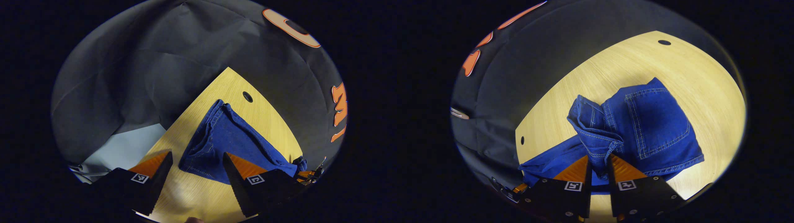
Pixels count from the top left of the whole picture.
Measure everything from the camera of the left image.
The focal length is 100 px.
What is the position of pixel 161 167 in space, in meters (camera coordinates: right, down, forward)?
(-0.040, 0.069, 0.091)

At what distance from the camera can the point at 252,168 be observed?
0.080 metres

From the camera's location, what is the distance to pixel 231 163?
4.04 inches

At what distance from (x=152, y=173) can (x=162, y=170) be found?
21mm

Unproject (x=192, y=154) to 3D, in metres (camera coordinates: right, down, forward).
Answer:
(-0.008, 0.076, 0.152)

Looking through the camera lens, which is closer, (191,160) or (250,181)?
(250,181)

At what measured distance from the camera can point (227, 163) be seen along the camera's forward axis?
11.2cm

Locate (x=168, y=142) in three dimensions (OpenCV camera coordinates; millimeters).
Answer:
(-49, 55, 155)

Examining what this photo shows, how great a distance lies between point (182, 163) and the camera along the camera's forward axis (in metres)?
0.140

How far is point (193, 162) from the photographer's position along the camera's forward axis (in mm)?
144

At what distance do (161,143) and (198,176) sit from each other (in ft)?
0.296

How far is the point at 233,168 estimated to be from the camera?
91 millimetres

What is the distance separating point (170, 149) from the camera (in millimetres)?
148

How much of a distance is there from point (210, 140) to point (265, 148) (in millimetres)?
163

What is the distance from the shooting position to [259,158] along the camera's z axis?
19.3 cm

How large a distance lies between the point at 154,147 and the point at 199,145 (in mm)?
76

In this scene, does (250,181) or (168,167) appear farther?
(168,167)

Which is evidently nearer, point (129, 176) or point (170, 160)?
point (129, 176)

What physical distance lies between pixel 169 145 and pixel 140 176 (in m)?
0.091

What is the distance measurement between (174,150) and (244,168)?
0.363ft

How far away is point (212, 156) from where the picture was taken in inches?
6.23
